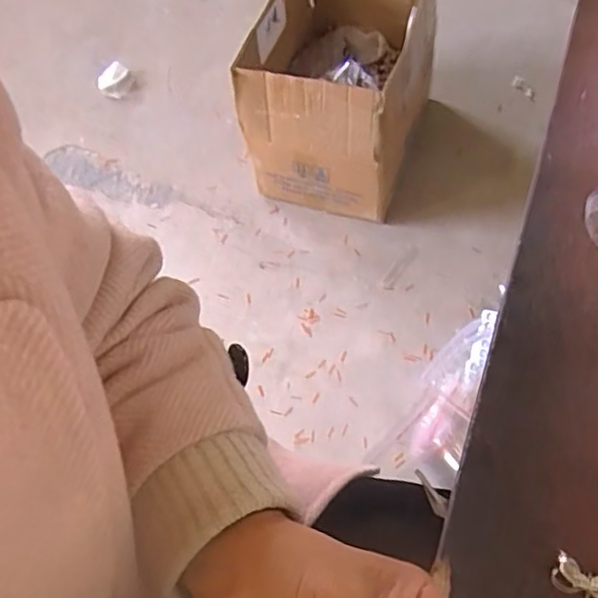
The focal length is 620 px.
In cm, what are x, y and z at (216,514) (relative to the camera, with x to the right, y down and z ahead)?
(-3.5, 9.5, 26.9)

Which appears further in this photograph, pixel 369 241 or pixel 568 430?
pixel 369 241

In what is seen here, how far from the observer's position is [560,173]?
0.400 m

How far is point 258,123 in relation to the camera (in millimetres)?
1151

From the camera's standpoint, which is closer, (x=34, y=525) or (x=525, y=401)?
(x=34, y=525)

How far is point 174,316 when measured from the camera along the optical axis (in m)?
0.364

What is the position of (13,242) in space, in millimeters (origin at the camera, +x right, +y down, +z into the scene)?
(-94, -18, 218)

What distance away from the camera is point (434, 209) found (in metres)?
1.289

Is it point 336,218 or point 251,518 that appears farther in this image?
point 336,218

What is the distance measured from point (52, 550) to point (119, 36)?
5.379ft

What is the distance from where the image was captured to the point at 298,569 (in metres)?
0.239

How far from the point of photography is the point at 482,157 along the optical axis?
1340 millimetres

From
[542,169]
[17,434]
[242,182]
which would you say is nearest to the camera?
[17,434]

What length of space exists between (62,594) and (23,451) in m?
0.059

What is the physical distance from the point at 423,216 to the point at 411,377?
36.8 cm

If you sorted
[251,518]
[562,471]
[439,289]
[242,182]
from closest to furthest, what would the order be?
[251,518] < [562,471] < [439,289] < [242,182]

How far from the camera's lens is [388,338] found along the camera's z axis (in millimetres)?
1144

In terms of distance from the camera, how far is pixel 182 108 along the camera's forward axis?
1506mm

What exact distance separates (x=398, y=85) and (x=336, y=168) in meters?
0.176

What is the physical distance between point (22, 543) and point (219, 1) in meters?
1.707

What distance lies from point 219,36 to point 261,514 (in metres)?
1.515

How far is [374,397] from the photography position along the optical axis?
1073 millimetres

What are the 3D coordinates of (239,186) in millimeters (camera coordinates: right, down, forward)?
(-123, -238, 1371)
